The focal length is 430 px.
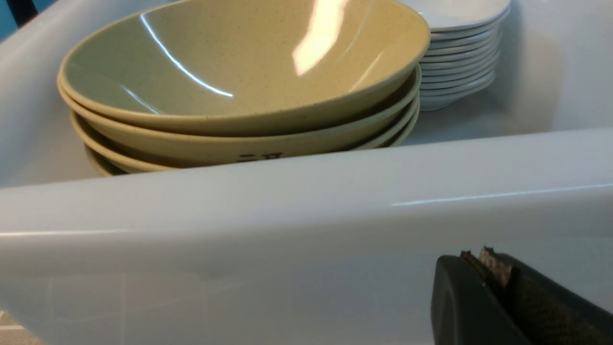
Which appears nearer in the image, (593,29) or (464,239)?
(464,239)

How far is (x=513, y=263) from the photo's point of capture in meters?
0.108

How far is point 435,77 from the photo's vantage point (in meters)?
0.375

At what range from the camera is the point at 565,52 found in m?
0.334

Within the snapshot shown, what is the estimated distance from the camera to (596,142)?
13.2 centimetres

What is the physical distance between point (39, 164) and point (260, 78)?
17.7 cm

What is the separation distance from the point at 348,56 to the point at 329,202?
0.232 meters

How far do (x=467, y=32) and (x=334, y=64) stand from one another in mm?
113

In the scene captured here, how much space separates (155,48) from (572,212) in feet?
0.967

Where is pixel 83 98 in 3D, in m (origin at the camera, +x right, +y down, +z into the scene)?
(-0.111, -0.039, 0.214)

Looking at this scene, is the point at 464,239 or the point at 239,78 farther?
the point at 239,78

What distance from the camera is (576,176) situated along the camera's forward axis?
12.3 cm

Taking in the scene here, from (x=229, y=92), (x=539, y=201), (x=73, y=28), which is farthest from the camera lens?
(x=229, y=92)

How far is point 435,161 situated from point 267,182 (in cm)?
5.1

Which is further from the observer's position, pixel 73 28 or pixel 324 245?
pixel 73 28

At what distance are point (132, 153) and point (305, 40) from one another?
0.621ft

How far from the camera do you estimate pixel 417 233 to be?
12.4 cm

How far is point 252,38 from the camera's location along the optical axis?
357 millimetres

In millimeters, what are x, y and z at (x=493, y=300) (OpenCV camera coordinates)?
(40, 26, 93)

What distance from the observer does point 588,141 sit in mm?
132

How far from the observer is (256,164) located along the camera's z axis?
138 millimetres

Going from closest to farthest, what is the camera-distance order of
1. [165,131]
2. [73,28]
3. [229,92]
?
[165,131]
[73,28]
[229,92]

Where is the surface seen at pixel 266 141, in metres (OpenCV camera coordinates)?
(-0.019, -0.016, 0.192)
